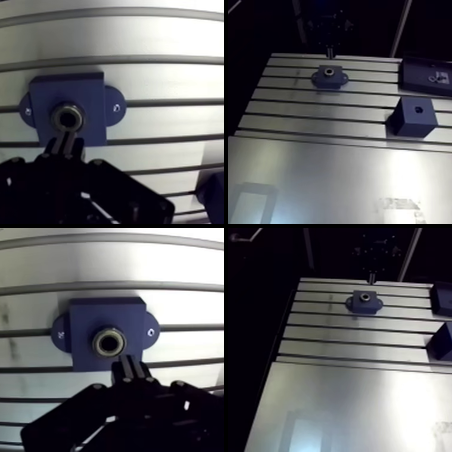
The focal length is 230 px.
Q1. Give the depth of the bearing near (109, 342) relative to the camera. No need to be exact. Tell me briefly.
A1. Around 228 mm.

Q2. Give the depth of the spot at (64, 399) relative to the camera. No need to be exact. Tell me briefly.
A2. Around 293 mm.

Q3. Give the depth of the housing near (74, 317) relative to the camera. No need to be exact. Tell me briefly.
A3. Around 216 mm.

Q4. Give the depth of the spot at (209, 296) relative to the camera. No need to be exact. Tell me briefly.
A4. Around 249 mm.

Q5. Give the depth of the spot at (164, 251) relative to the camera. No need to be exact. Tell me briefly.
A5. Around 220 mm.

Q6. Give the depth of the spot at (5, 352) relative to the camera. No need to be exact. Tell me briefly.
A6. Around 250 mm.

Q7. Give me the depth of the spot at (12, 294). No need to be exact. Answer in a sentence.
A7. Its depth is about 222 mm.

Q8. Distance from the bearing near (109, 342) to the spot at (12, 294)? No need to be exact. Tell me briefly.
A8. About 114 mm.

